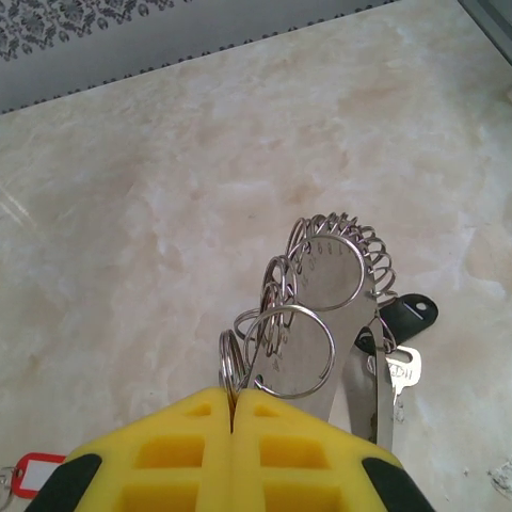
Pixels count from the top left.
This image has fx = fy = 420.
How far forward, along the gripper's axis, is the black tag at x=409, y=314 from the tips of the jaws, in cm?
10.8 centimeters

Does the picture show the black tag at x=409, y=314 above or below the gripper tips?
Above

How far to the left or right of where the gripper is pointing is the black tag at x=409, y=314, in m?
Right by 0.089 meters

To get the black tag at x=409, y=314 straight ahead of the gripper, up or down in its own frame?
Down

